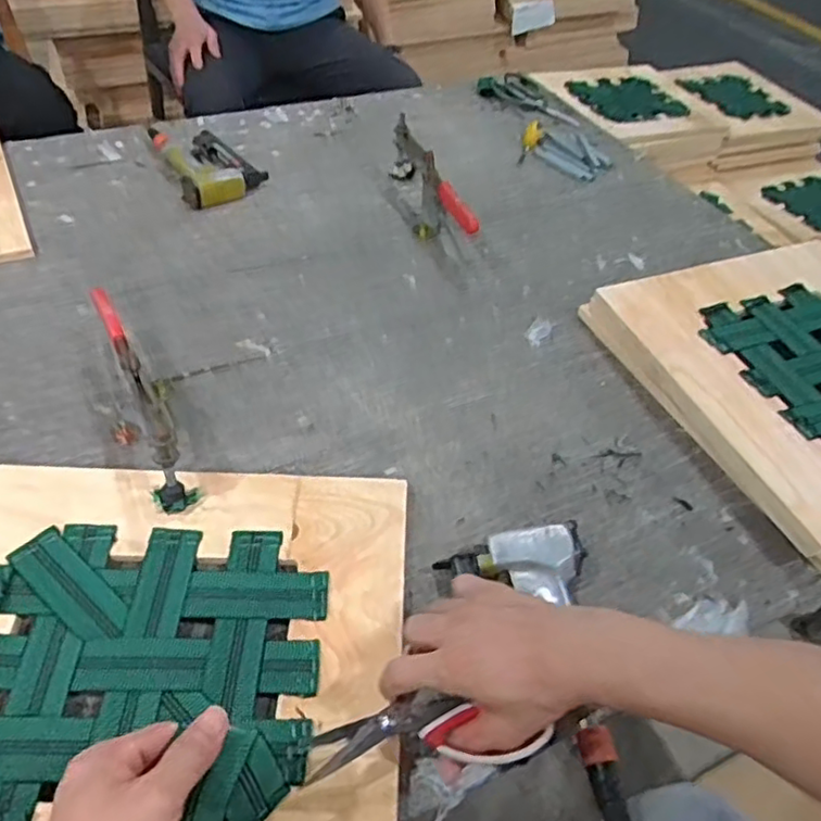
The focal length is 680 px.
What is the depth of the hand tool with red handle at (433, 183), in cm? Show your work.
Endpoints: (398, 117), (477, 233)
Physical size ≈ 22.1 cm
Apparent size = √((477 - 398)² + (233 - 117)²) = 140 px
Distance from the camera = focal length × physical size / apparent size = 680 × 22.1 / 140 = 107.3 cm
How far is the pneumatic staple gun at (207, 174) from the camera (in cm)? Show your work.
Endpoints: (147, 128), (244, 196)
Physical size ≈ 20.1 cm
Apparent size = √((244 - 147)² + (196 - 128)²) = 118 px
Distance from the camera = focal length × physical size / apparent size = 680 × 20.1 / 118 = 115.8 cm
